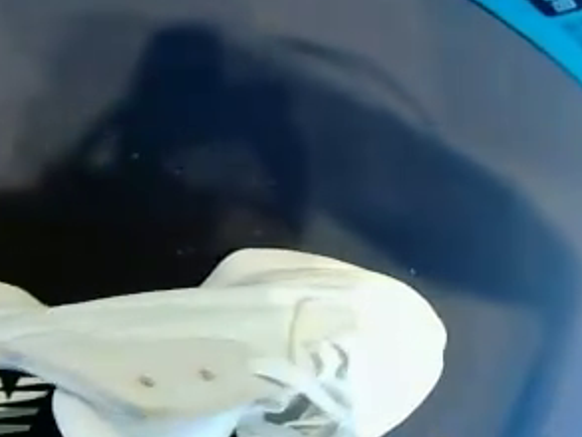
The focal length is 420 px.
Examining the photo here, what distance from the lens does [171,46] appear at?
19.2 centimetres

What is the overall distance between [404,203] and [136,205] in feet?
0.533

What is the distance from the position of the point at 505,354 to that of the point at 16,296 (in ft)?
1.194

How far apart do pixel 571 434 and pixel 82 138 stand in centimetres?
63.5

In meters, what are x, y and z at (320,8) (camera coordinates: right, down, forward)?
(0.019, -0.131, 0.237)

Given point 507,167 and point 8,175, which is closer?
point 8,175

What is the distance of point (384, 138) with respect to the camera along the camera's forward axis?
0.255 m

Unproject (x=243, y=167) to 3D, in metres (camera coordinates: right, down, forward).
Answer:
(-0.024, -0.026, 0.208)

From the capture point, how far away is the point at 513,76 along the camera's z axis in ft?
1.121

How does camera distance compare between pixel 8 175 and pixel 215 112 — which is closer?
pixel 8 175

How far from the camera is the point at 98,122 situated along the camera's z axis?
0.174 metres

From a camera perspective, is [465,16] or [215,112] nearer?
[215,112]

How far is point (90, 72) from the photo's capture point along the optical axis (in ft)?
0.565

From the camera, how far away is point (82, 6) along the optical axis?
0.557 ft

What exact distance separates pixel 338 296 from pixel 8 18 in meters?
0.198

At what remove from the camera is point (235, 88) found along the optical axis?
8.19 inches

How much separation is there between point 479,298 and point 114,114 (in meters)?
0.282

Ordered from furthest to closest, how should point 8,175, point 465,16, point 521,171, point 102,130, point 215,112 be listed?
point 521,171 > point 465,16 > point 215,112 > point 102,130 > point 8,175

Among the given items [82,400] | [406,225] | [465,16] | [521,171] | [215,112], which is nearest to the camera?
[82,400]

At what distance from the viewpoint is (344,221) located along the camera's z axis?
9.34 inches

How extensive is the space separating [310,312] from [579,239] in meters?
0.430

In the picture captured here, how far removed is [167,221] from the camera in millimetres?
189

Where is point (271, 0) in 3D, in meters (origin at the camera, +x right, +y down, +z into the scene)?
(-0.010, -0.128, 0.220)
